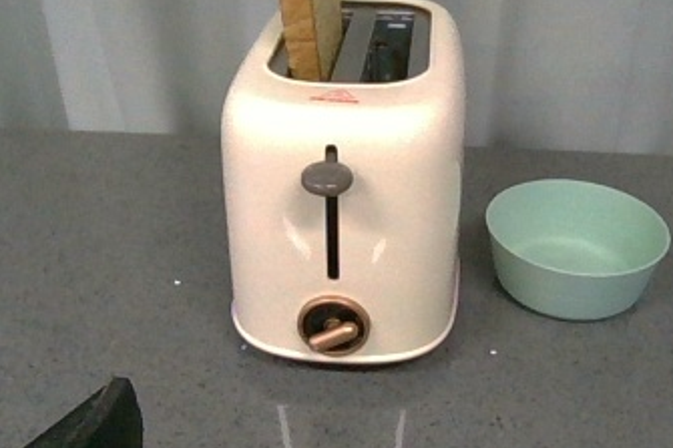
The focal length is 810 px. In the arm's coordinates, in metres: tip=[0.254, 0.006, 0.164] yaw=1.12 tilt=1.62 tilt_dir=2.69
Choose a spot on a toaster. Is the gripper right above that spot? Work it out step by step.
Toaster: pixel (342, 209)
Spot straight below the gripper: below the image
Offset right in the image ≈ -0.023 m
Offset up in the image ≈ 0.282 m
Image right, in the arm's axes = (cos(yaw), sin(yaw)) = (cos(1.12), sin(1.12)) = (0.436, 0.900)
Image up, in the arm's axes = (-sin(yaw), cos(yaw)) = (-0.900, 0.436)
Move = offset right * image right + offset up * image up = -0.023 * (0.436, 0.900) + 0.282 * (-0.900, 0.436) = (-0.264, 0.102) m
New position = tip + move = (0.254, 0.006) + (-0.264, 0.102) = (-0.010, 0.108) m
Distance to move = sqrt((-0.264)^2 + 0.102^2) = 0.283 m
Lined up (within 0.02 m)? 0.283 >= 0.02, so no
